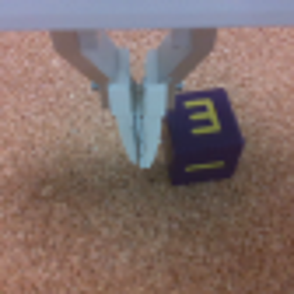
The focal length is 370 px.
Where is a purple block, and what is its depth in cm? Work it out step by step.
Position in the image: (208, 141)
Edge pixels: (206, 92), (206, 180)
Apparent span = 180 − 92 = 88 px
Actual span ≈ 4.5 cm
Depth = focal length × actual span ÷ apparent span = 370 × 4.5 ÷ 88 = 18.9 cm
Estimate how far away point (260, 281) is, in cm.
17.2
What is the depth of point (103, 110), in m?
0.23
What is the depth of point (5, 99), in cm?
23.5
